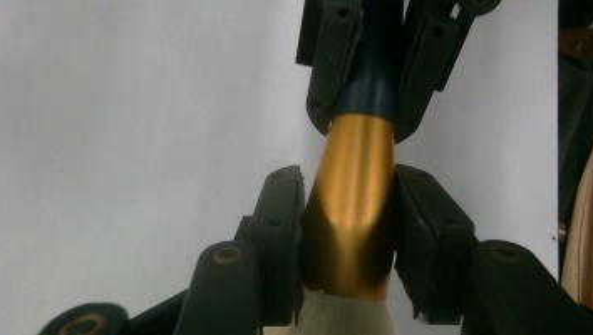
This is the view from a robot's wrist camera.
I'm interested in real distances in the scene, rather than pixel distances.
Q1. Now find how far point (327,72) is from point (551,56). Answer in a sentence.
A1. The distance of point (551,56) from point (327,72) is about 17.5 cm.

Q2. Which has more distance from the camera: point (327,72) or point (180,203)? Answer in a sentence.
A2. Comparing point (180,203) with point (327,72), the object at greater depth is point (180,203).

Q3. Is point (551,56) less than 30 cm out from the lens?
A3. yes

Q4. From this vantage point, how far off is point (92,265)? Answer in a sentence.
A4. In camera coordinates, point (92,265) has a depth of 14.5 cm.

